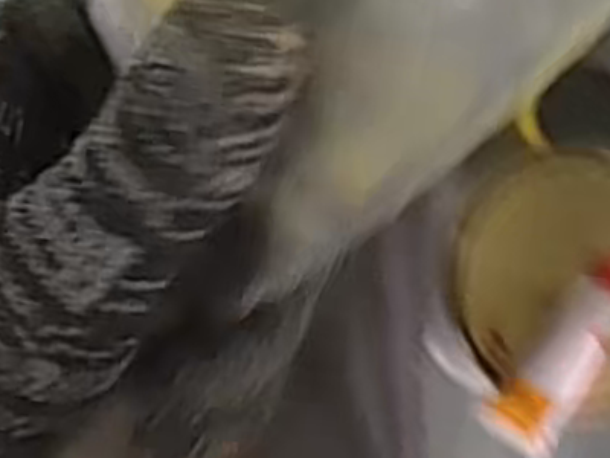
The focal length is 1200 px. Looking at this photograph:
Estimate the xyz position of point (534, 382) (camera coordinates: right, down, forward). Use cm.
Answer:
(13.2, 8.8, 68.4)

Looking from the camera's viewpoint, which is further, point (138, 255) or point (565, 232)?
point (565, 232)

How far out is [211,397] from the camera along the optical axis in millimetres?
216

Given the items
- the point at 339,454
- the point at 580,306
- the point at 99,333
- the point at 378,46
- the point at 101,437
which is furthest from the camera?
the point at 580,306

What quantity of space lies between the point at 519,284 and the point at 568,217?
0.049 m

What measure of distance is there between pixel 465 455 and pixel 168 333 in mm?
633

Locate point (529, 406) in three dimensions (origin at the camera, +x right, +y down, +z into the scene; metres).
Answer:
(0.128, 0.101, 0.679)

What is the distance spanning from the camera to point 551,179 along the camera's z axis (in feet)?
2.292

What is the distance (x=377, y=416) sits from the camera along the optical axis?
0.442 metres

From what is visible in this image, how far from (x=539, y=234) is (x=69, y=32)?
0.530 metres

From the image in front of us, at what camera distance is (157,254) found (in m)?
0.188

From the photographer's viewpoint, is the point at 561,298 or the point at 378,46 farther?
the point at 561,298

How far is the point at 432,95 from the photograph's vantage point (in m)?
0.171

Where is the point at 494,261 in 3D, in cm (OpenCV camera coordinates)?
(11.1, 1.9, 69.5)

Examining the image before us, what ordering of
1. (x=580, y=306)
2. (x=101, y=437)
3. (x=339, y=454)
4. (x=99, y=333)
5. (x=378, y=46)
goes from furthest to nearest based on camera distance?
(x=580, y=306), (x=339, y=454), (x=101, y=437), (x=99, y=333), (x=378, y=46)

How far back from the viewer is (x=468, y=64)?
0.164m

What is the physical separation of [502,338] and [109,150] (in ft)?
1.762

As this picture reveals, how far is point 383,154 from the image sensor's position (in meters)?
0.180

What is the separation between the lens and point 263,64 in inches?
6.51

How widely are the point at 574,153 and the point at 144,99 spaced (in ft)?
1.830

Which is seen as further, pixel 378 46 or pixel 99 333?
pixel 99 333

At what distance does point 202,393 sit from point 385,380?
231 mm

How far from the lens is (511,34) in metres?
0.157
